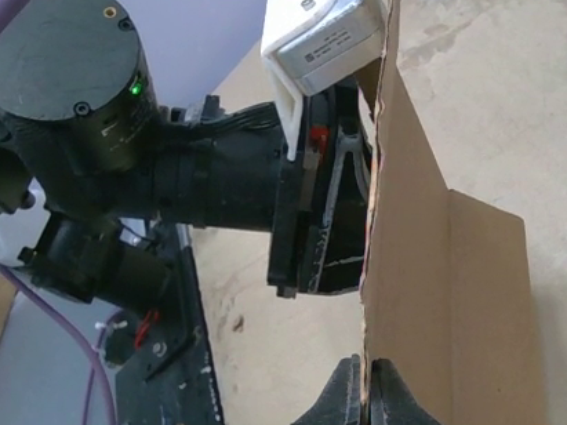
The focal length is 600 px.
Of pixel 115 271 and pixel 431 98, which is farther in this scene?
pixel 115 271

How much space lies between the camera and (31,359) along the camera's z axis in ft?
2.73

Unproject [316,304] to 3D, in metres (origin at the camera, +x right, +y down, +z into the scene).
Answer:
(0.027, 0.072, 0.470)

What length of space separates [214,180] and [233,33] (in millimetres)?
551

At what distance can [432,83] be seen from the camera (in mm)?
487

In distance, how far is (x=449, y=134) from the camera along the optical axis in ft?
1.46

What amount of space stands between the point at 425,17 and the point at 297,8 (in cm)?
35.4

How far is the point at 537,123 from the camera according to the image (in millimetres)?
387

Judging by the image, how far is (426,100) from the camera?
0.48 metres

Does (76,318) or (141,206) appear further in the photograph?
(76,318)

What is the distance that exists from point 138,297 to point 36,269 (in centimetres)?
10.6

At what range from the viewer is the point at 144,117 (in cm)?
24.3

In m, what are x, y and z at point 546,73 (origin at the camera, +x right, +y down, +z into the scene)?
(0.184, -0.098, 0.401)

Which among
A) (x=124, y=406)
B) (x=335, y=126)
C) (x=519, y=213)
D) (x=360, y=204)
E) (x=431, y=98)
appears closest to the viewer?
(x=335, y=126)

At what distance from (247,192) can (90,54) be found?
9.1 cm

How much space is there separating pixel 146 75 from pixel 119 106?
2.1 centimetres

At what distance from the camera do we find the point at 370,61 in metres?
0.23

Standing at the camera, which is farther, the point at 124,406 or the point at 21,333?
the point at 21,333

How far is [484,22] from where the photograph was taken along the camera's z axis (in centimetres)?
47.6

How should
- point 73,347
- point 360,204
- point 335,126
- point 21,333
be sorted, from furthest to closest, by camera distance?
point 21,333 → point 73,347 → point 360,204 → point 335,126

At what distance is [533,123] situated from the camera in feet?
1.28

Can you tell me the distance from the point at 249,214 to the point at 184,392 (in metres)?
0.31

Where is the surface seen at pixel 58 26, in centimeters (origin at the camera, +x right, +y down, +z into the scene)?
(-7.6, -6.3, 22.3)
